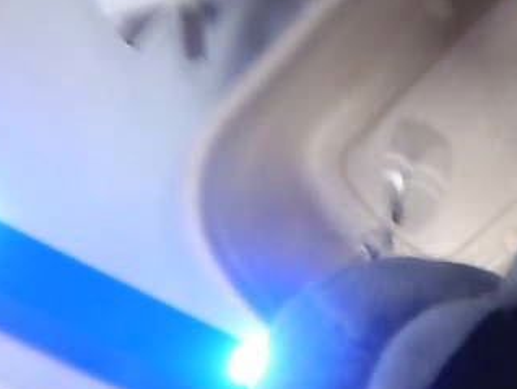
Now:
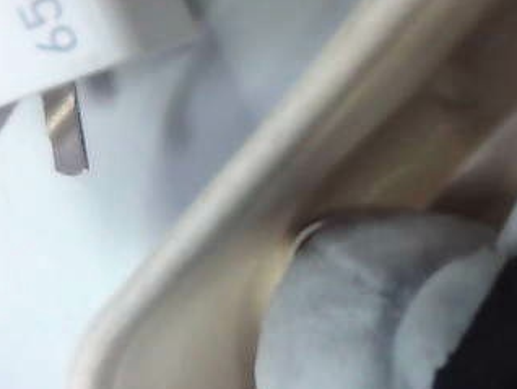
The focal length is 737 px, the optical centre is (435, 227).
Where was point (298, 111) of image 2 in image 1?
out of view
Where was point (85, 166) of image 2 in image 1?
[201, 55]
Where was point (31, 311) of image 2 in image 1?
[141, 180]
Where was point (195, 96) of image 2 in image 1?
[270, 17]
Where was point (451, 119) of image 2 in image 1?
[438, 29]
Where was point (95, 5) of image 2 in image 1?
out of view
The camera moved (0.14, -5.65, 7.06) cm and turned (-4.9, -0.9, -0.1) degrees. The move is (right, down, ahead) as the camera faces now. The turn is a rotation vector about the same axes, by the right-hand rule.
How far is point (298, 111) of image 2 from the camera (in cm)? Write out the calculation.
In image 1: out of view, so can't triangulate
Depth by eye ≈ 9.7 cm
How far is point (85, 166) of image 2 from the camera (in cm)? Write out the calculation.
In image 1: (201, 55)
Lens distortion: small
Without the rotation = (201, 55) rotated by (4.9, 0.9, 0.1) degrees = (209, -12)
Shift in y = -12 − 166 = -178 px
Pixels from centre = -12 − 227 = -239 px
Depth = (focal length × move down − pixels from centre × move ahead) ÷ shift = (737 × (-5.65) − (-239) × 7.06) ÷ (-178) = (-4164.05 − (-1687.34)) ÷ (-178) = -2476.71 ÷ (-178) = 13.9 cm
